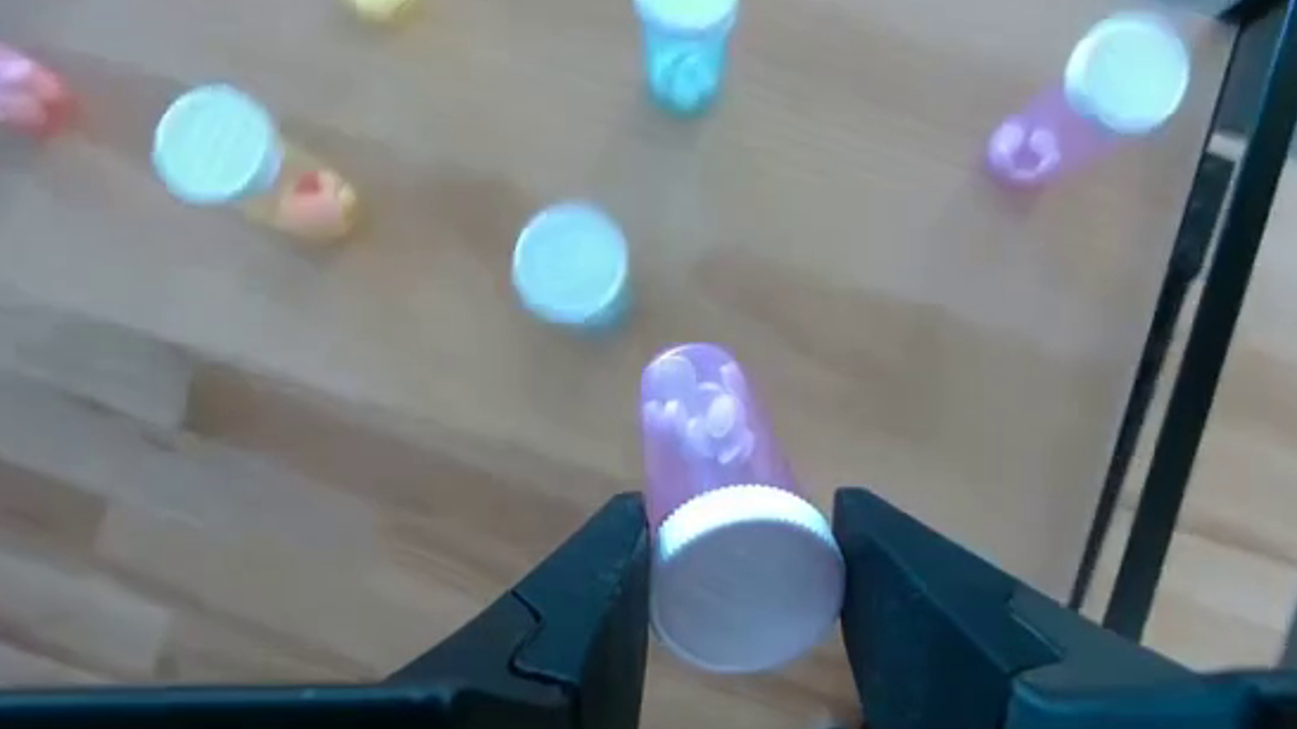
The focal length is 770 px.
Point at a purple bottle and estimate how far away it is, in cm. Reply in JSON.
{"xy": [1117, 96], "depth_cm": 18.1}
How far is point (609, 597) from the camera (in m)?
0.072
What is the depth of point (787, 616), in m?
0.097
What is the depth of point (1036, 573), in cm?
24.0
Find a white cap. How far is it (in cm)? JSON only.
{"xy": [747, 582], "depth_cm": 9.4}
